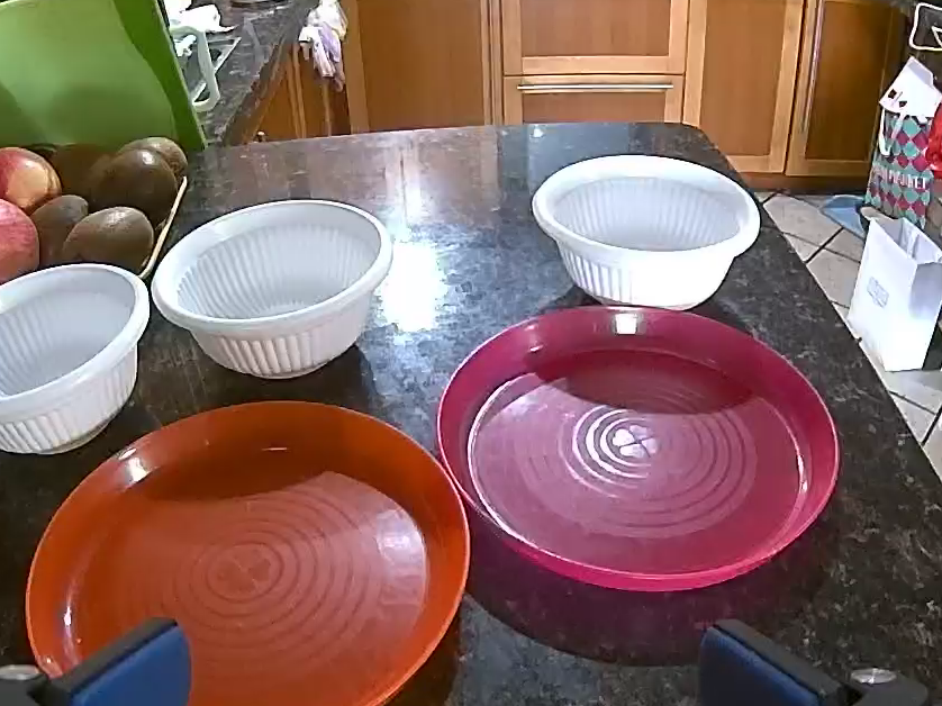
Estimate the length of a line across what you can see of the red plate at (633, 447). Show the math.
Real size ≈ 19.3 cm
Edge pixels: (438, 437), (838, 461)
Size in pixels = √((838 − 438)² + (461 − 437)²) = 401 px
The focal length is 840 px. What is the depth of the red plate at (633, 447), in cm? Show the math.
Distance from the camera = focal length × real size / size in pixels = 840 × 19.3 / 401 = 40.4 cm
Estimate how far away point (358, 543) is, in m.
0.368
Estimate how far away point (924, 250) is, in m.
1.984
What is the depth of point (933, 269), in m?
1.923
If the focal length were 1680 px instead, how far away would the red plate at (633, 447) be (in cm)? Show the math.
Distance from the camera = focal length × real size / size in pixels = 1680 × 19.3 / 401 = 80.9 cm
